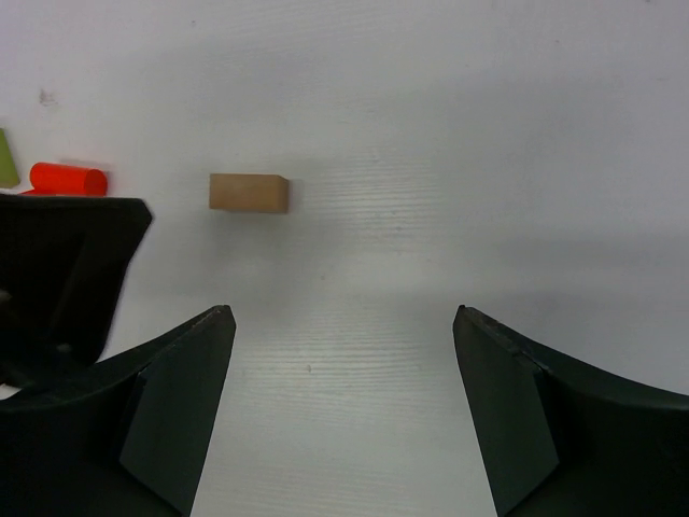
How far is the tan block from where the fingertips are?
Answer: 16.9 cm.
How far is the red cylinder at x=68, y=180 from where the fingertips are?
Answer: 27.4 cm.
